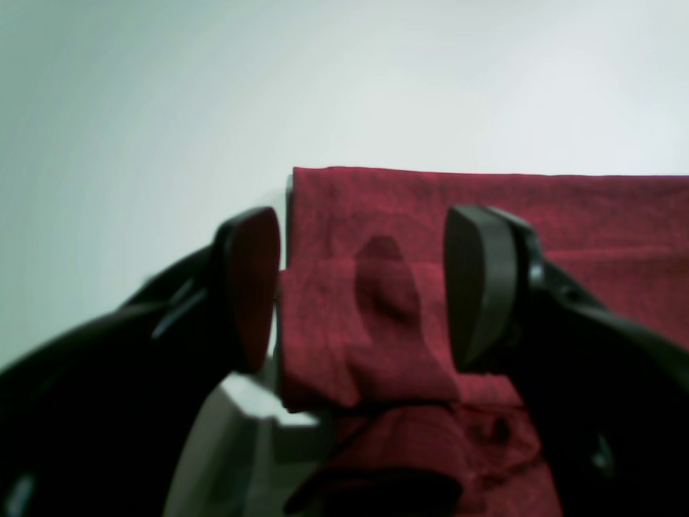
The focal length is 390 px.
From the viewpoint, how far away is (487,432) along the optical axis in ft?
0.434

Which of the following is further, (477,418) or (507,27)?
(507,27)

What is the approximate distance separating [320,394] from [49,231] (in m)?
0.125

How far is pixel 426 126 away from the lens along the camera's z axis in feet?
0.599

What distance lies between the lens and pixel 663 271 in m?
0.164

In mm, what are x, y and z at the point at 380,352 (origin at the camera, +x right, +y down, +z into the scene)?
(13, 34, 143)

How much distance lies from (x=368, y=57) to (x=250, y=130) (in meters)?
0.070

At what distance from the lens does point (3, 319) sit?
0.494 feet

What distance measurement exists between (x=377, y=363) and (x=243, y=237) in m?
0.073

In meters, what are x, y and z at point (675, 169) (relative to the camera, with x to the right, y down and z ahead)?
(0.166, -0.045, 0.183)

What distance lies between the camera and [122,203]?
16.6cm

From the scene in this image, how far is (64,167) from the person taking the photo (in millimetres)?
171

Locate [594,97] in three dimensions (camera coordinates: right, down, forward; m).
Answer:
(0.130, -0.084, 0.193)

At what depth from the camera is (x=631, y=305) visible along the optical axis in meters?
0.161

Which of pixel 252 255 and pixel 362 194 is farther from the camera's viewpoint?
pixel 362 194

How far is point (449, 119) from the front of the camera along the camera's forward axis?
18.5 cm

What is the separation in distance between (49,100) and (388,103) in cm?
15.1

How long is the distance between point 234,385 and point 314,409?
0.103 ft

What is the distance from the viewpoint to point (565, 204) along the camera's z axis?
0.559ft

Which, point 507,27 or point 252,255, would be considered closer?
point 252,255

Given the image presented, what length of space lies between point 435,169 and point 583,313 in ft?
0.402
